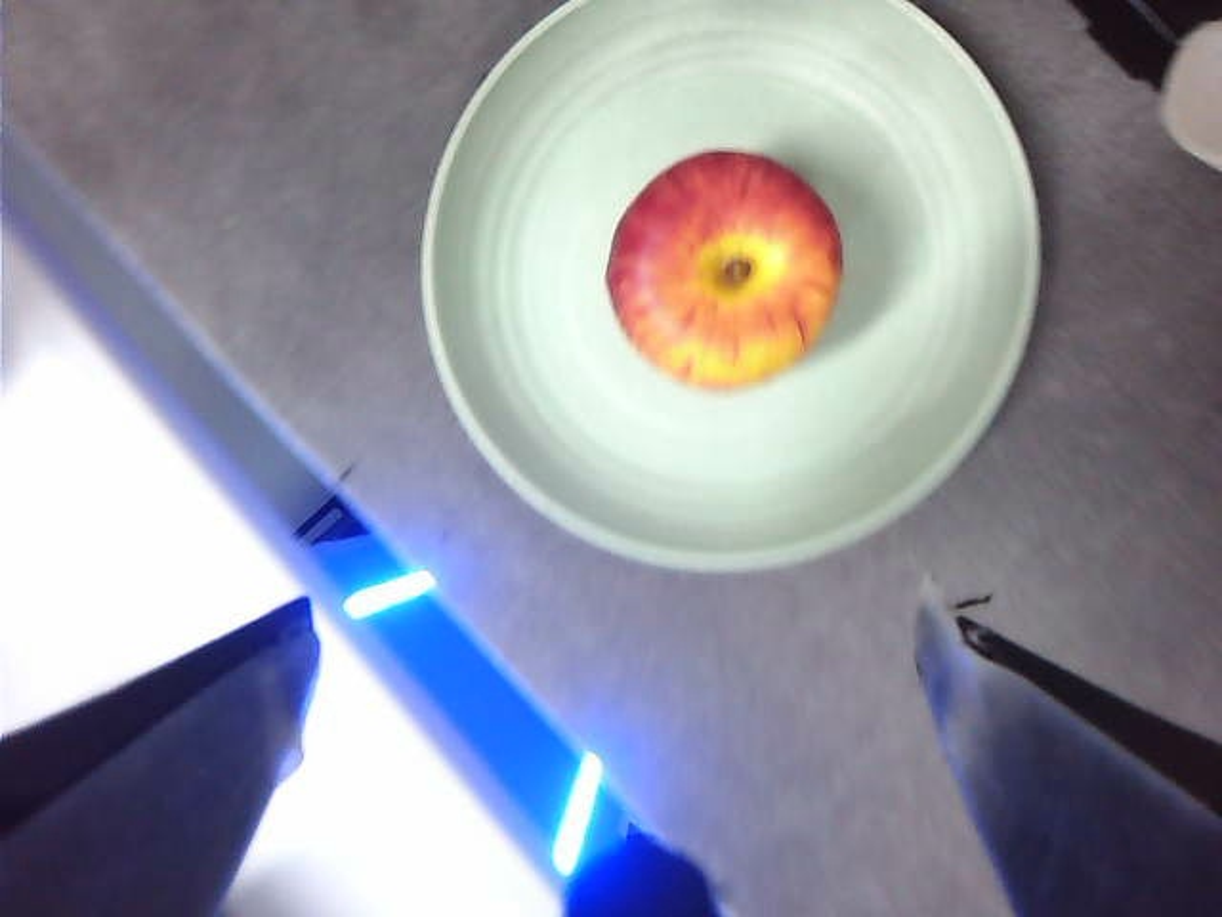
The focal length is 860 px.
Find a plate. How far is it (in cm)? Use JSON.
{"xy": [573, 438], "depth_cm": 31.3}
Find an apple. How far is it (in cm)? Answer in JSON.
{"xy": [724, 268], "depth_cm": 24.1}
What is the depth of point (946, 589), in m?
0.303
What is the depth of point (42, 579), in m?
0.364
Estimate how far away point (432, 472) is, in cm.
33.2
